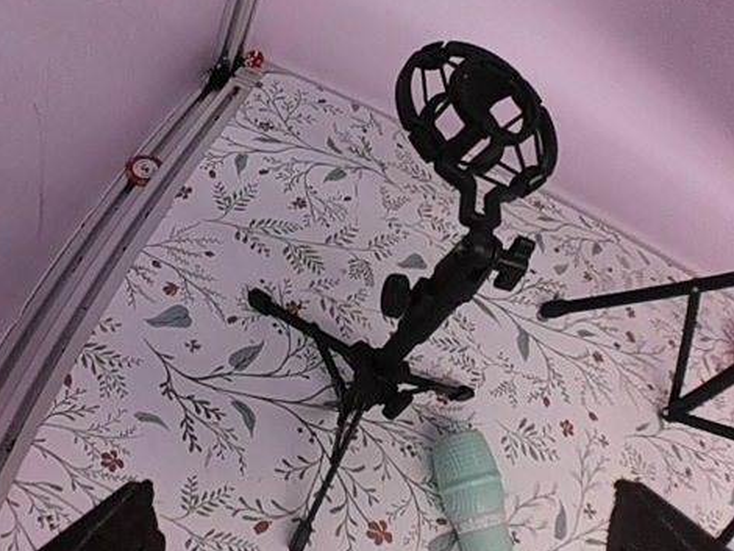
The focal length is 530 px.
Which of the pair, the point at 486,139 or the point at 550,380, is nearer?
the point at 486,139

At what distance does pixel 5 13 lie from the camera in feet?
0.67

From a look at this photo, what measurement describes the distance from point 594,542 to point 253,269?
1.194ft

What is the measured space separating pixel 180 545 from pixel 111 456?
0.07 meters

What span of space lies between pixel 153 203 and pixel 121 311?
120mm

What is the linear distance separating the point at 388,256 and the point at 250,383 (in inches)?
7.19

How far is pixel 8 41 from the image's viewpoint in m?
0.22

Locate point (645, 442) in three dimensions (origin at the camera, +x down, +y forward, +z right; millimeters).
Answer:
(171, 467, 278)

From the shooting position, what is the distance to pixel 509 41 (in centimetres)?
54.5

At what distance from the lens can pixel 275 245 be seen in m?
0.44

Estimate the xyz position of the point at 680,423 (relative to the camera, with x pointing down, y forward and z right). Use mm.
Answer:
(167, 502, 342)

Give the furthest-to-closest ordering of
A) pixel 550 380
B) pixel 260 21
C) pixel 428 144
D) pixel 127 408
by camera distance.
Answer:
pixel 260 21 > pixel 550 380 > pixel 127 408 > pixel 428 144

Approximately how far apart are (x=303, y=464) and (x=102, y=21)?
1.091ft

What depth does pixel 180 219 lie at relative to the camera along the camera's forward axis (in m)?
0.42

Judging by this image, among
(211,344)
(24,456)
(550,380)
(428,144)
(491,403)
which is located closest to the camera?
(428,144)

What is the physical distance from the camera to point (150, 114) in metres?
0.49

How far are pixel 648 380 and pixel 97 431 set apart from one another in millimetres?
528

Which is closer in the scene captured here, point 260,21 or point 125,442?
point 125,442

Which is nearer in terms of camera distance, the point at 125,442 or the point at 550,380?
the point at 125,442

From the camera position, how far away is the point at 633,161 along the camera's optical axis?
62.1 cm

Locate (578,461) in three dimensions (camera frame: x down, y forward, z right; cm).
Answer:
(16.6, 42.6, 18.5)

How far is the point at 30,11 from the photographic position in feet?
0.73

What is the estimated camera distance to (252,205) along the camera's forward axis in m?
0.46
